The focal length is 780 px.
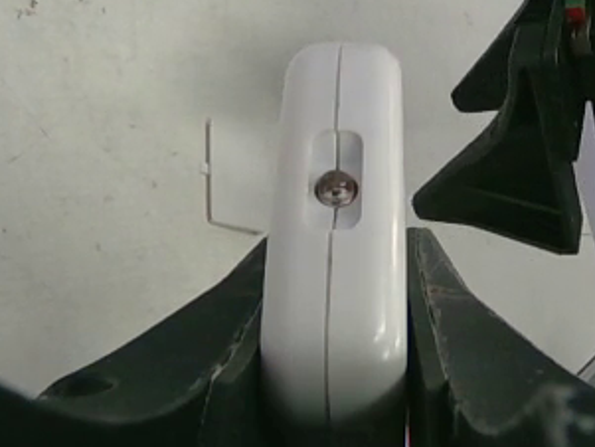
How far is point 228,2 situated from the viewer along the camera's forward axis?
0.388 metres

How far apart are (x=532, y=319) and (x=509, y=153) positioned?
1.102ft

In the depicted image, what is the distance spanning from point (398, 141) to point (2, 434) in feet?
0.235

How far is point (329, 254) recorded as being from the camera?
9.0cm

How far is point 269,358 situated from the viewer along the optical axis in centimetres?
8.7

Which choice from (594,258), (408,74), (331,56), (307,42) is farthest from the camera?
(594,258)

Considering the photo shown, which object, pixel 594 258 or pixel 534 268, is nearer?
pixel 534 268

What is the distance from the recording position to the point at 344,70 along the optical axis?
0.341 ft

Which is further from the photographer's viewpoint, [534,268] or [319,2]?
[534,268]

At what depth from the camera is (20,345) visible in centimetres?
26.3

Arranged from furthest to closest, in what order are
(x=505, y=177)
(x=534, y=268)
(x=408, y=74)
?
(x=534, y=268) → (x=408, y=74) → (x=505, y=177)

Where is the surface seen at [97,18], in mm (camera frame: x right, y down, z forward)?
(-80, -83, 317)

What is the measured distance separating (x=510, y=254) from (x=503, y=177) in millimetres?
300

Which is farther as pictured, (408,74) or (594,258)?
(594,258)

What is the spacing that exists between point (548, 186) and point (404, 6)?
28.4cm

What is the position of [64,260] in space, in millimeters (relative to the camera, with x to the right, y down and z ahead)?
(-80, 12, 282)

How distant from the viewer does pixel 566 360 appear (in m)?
0.646

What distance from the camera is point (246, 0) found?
401 millimetres

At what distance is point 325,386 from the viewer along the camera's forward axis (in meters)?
0.078

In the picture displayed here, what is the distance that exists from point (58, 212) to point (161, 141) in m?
0.062

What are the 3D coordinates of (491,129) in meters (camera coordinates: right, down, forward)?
(0.079, -0.038, 0.309)

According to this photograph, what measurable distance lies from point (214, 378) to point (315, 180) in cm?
2.9

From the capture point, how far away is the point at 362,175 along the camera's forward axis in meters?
0.095
